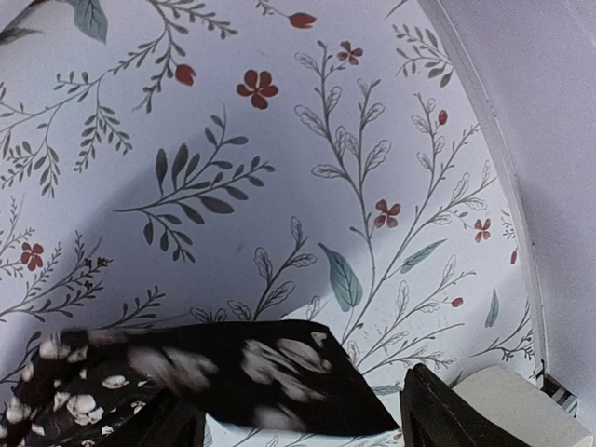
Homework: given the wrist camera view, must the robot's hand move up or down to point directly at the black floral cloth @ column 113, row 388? down
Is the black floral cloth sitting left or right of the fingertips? left
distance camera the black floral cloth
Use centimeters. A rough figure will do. 12
